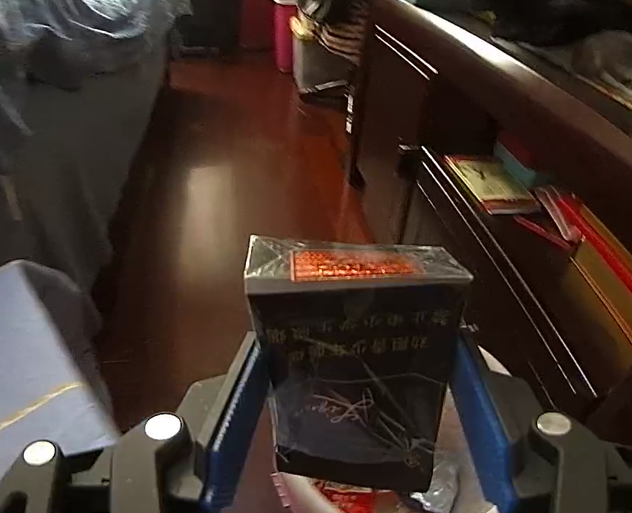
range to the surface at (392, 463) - 11.3 cm
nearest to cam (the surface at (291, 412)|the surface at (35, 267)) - The surface at (291, 412)
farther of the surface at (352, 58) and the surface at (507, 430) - The surface at (352, 58)
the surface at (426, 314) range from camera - 10.6 cm
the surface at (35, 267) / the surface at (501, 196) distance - 70.3 cm
